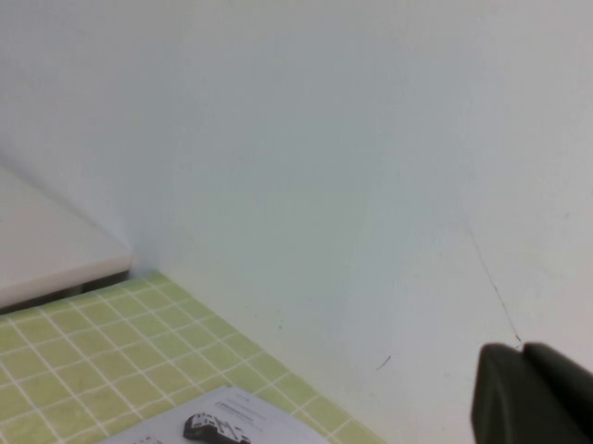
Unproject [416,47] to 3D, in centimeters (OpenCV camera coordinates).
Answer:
(11.4, -17.6, 53.2)

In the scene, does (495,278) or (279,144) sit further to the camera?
(279,144)

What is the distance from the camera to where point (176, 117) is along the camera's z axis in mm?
753

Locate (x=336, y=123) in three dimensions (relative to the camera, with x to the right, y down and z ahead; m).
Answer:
(0.045, -0.120, 0.603)

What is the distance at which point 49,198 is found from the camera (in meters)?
1.00

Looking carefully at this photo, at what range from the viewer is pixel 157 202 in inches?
32.23

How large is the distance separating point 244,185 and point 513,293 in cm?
34.3

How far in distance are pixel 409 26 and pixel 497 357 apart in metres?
0.48

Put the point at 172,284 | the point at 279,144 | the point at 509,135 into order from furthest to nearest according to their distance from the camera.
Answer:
1. the point at 172,284
2. the point at 279,144
3. the point at 509,135

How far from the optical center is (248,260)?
0.73 m

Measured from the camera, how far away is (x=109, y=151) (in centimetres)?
86.1

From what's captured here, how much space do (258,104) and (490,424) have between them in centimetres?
59.2

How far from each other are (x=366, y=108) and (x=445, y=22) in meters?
0.11

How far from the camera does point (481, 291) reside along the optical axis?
1.790 feet

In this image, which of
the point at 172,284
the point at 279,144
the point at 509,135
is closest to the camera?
the point at 509,135

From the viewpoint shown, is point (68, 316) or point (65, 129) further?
point (65, 129)

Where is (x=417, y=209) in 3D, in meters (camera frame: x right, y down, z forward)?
(0.123, -0.026, 0.566)

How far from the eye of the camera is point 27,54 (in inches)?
36.71

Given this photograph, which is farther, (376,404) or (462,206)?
(376,404)

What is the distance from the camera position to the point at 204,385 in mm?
654

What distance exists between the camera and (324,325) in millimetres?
680

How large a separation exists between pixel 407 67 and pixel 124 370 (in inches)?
17.57

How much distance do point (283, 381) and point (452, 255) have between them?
0.898 ft
